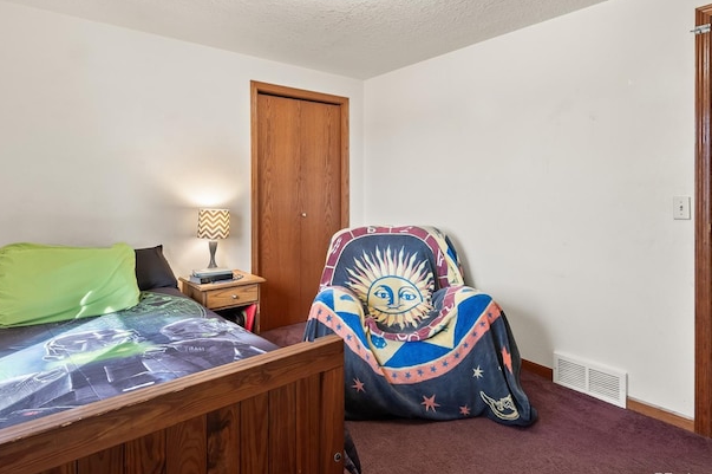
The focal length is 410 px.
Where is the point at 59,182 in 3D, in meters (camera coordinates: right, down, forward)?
(-1.79, -0.33, 2.50)

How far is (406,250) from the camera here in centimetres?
278

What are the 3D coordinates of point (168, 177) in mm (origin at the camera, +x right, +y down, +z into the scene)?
(-1312, -413, 2890)

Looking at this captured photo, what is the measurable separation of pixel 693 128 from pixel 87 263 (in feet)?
10.1

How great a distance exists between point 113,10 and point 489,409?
3.02 meters

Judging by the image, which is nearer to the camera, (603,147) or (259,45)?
(603,147)

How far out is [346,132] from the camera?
12.5 feet

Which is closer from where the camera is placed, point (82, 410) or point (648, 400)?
point (82, 410)

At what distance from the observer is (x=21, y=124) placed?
2.37 metres

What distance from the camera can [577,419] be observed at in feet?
7.02

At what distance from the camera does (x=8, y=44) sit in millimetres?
2320

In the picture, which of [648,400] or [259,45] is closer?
[648,400]

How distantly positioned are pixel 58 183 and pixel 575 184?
3.09 m

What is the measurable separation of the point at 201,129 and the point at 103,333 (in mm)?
1720

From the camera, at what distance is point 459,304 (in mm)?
2161

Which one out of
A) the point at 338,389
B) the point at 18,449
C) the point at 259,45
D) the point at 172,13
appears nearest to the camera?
the point at 18,449

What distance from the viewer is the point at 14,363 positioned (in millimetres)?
1481

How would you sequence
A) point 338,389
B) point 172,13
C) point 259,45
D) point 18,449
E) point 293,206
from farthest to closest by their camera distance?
point 293,206 > point 259,45 > point 172,13 > point 338,389 > point 18,449

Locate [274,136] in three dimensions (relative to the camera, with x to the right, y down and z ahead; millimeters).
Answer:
(-678, -836, 3447)

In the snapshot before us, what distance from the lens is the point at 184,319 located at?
1.99 m

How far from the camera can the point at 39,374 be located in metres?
1.39

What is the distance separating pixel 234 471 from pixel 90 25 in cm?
279

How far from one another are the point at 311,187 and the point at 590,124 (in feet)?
7.20
